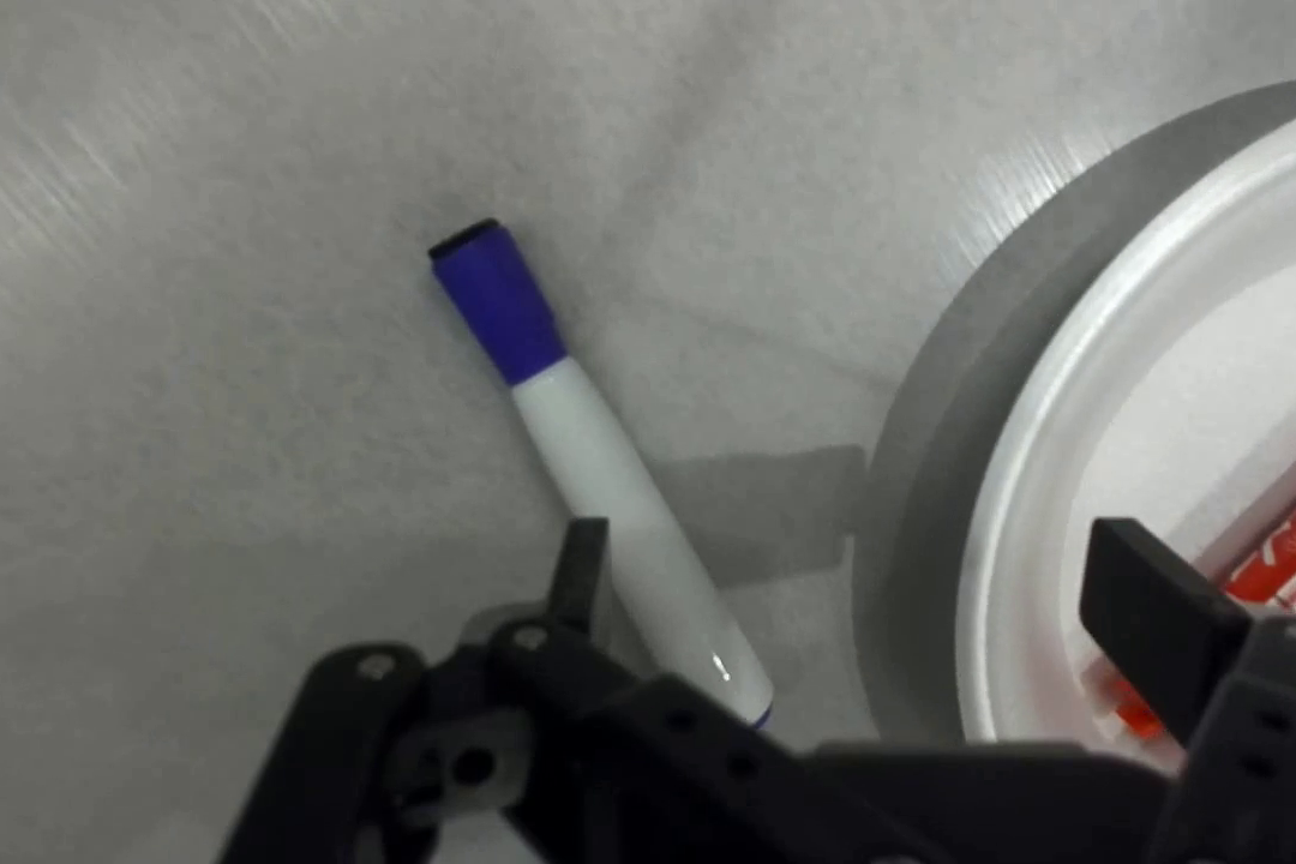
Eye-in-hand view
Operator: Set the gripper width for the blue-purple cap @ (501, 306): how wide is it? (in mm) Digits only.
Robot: 16
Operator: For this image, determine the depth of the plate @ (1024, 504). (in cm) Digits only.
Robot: 19
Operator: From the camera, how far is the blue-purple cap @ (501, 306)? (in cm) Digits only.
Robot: 18
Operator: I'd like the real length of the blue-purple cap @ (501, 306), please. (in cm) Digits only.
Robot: 3
